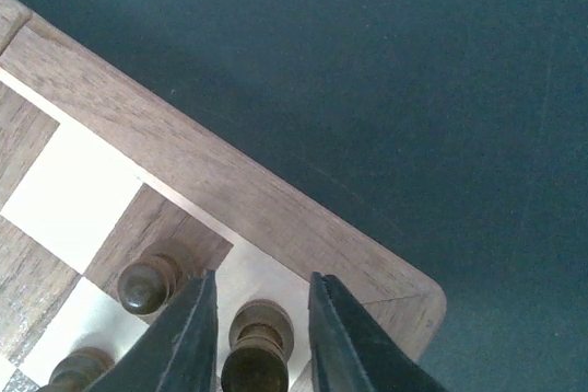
What depth does the camera see the dark brown chessman at [156, 277] at? Report lengths in centimeters.
8.9
quick check: the dark brown chessman at [156, 277] left or right of the tool tip
left
